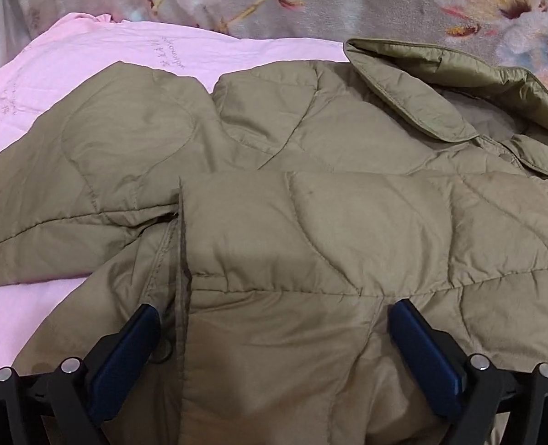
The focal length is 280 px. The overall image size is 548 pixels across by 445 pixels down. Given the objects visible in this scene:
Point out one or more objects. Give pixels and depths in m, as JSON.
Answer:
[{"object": "olive quilted jacket", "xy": [318, 219], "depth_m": 0.130}]

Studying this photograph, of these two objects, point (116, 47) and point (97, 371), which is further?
point (116, 47)

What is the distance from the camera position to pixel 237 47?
35.1cm

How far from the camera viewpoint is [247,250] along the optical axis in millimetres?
116

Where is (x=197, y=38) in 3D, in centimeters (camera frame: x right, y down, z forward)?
(-11.3, -27.5, 34.4)

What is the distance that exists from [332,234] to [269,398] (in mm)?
75

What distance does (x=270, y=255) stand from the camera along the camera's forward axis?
11.7 cm

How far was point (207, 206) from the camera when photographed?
0.126 m

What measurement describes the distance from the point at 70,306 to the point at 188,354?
73 mm

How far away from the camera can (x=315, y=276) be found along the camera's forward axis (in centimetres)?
11.8

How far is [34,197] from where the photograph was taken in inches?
4.94

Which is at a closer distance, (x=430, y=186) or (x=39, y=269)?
(x=39, y=269)

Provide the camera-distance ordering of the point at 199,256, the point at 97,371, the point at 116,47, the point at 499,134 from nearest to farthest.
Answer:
the point at 97,371 < the point at 199,256 < the point at 499,134 < the point at 116,47

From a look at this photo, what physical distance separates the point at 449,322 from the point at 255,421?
0.323 feet

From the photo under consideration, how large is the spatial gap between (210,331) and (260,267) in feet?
0.109

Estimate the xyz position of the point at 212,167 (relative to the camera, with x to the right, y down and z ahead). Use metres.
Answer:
(-0.035, -0.031, 0.156)

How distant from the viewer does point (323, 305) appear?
0.112 metres

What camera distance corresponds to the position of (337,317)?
11.0cm
